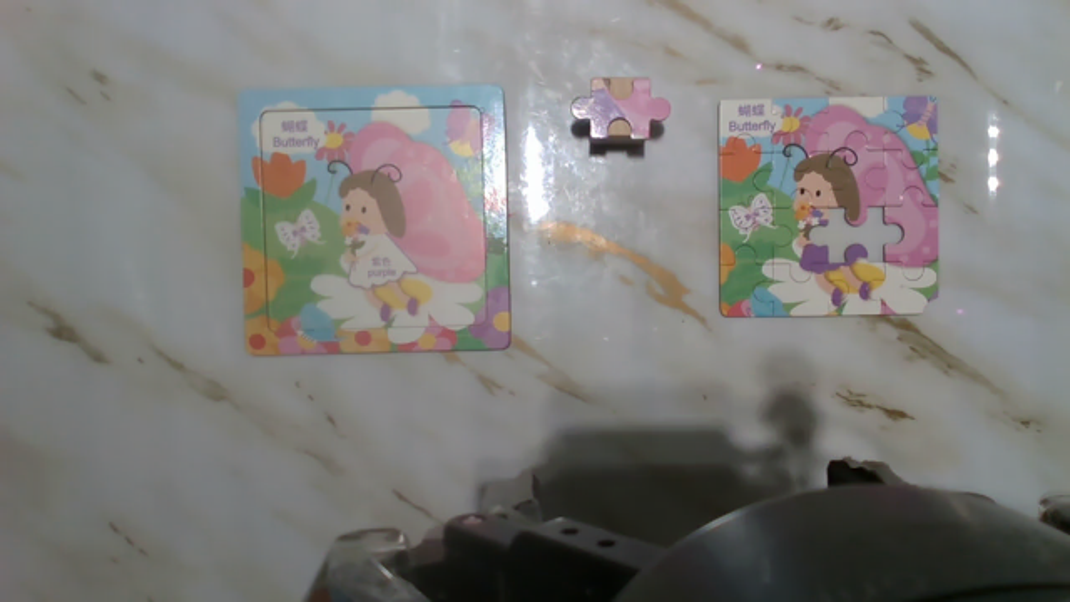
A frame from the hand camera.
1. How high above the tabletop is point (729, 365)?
Roughly 0.0 cm
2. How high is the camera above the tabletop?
Roughly 42.6 cm
